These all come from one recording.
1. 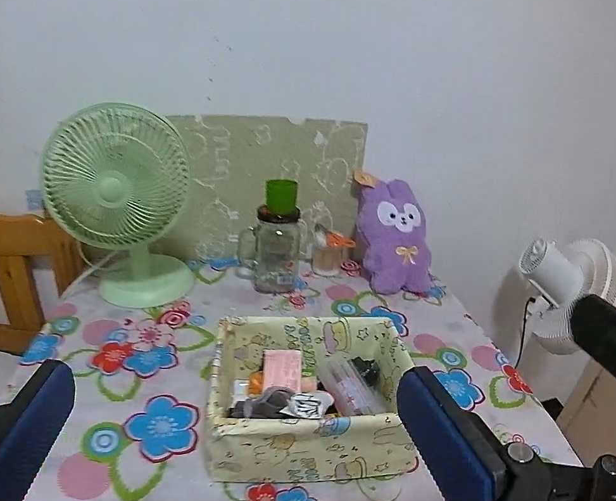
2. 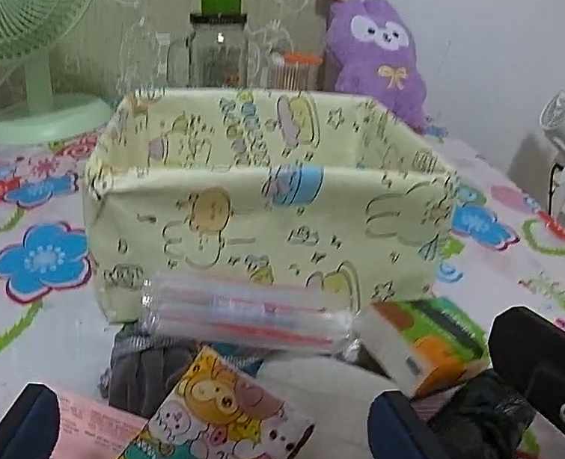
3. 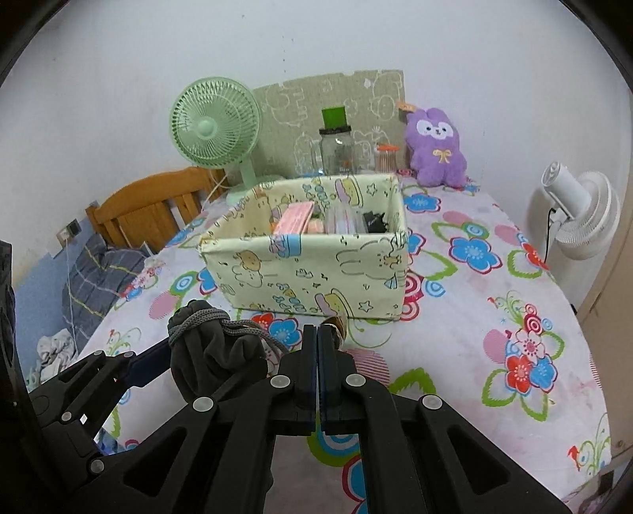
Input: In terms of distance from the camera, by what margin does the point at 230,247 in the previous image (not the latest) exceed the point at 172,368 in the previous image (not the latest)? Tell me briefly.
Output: 0.033m farther.
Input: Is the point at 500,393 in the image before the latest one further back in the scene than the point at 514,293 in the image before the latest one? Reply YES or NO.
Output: NO
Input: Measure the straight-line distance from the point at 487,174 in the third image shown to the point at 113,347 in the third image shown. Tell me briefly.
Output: Around 0.941m, point to point.
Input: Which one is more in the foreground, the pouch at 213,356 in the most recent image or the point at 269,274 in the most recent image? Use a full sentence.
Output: I'd say the pouch at 213,356 in the most recent image.
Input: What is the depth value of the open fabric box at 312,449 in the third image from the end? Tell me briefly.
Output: 0.303m or so.
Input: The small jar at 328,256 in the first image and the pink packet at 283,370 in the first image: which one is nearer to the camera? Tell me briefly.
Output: the pink packet
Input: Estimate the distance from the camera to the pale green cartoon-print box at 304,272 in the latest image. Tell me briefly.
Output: 0.212m, roughly.
